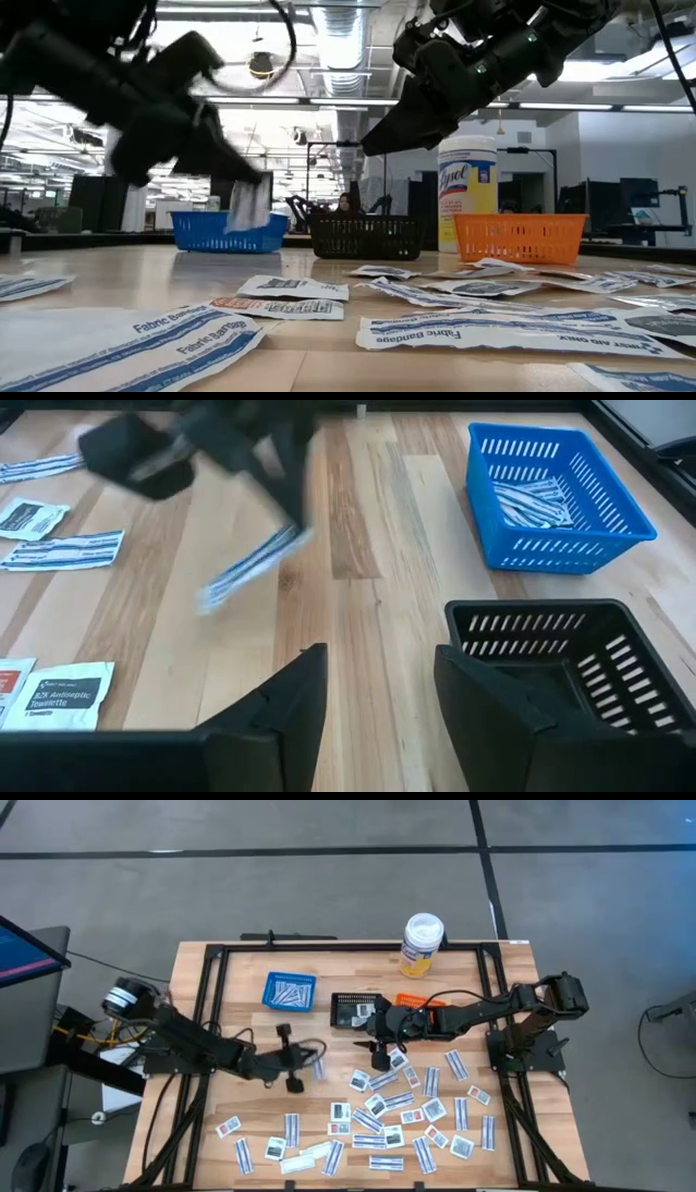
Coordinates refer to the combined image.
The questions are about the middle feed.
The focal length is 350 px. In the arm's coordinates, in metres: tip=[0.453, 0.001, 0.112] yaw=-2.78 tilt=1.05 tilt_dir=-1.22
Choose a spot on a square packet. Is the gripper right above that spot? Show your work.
Square packet: pixel (66, 693)
Spot straight below the gripper: (358, 763)
Error right in the image: about -0.184 m
Error up in the image: about 0.036 m
Image right, in the arm's axes = (cos(yaw), sin(yaw)) = (cos(-2.78), sin(-2.78)) = (-0.935, -0.354)
Image up, in the arm's axes = (-sin(yaw), cos(yaw)) = (0.354, -0.935)
Move = error right * image right + error up * image up = -0.184 * (-0.935, -0.354) + 0.036 * (0.354, -0.935) = (0.185, 0.031) m
Target = tip + move = (0.453, 0.001) + (0.185, 0.031) = (0.638, 0.032) m
Distance to move = sqrt(0.185^2 + 0.031^2) = 0.188 m
Lined up (within 0.02 m)? 0.188 >= 0.02, so no
